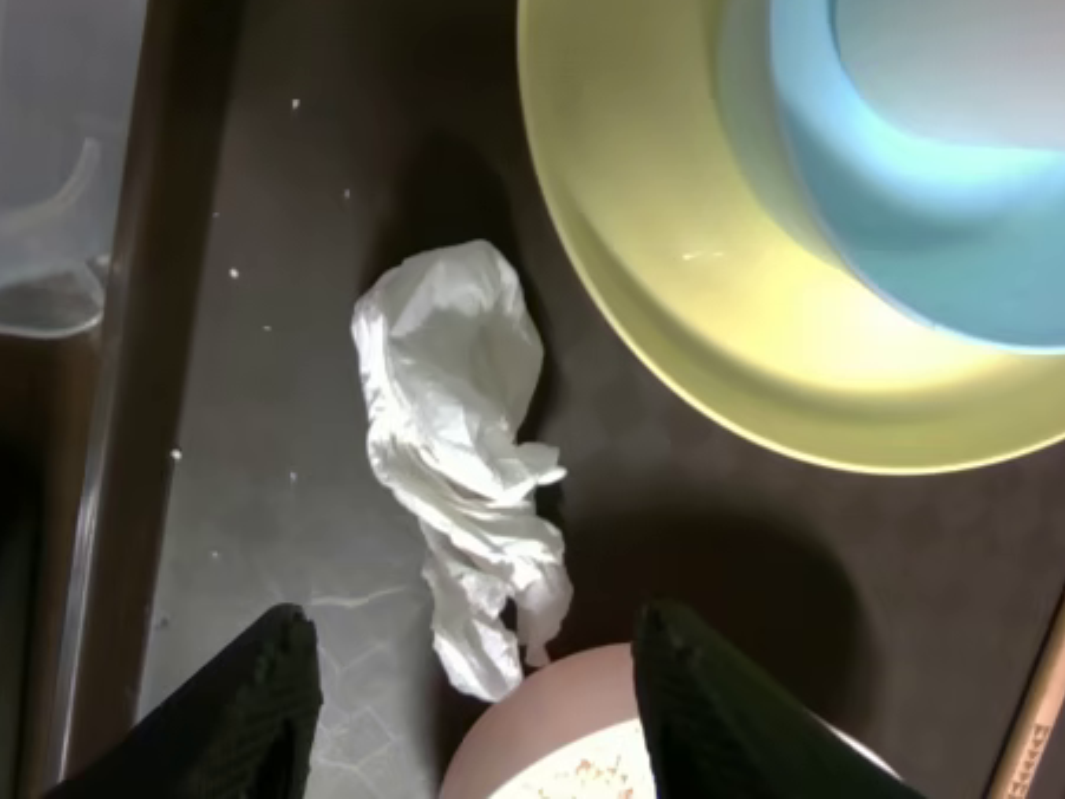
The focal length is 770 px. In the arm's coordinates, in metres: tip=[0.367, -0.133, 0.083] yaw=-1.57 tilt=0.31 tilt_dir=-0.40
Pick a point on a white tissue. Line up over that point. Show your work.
White tissue: at (445, 334)
Spot straight below the gripper: (422, 473)
Offset right in the picture: about 0.003 m
Offset up in the picture: about 0.032 m
Picture right, in the arm's axes = (cos(yaw), sin(yaw)) = (cos(-1.57), sin(-1.57)) = (0.001, -1.000)
Picture up, in the arm's axes = (-sin(yaw), cos(yaw)) = (1.000, 0.001)
Move = offset right * picture right + offset up * picture up = 0.003 * (0.001, -1.000) + 0.032 * (1.000, 0.001) = (0.032, -0.003) m
New position = tip + move = (0.367, -0.133) + (0.032, -0.003) = (0.399, -0.136) m
Distance to move = sqrt(0.032^2 + (-0.003)^2) = 0.032 m
Lined up to begin with (within 0.02 m)? 0.032 >= 0.02, so no
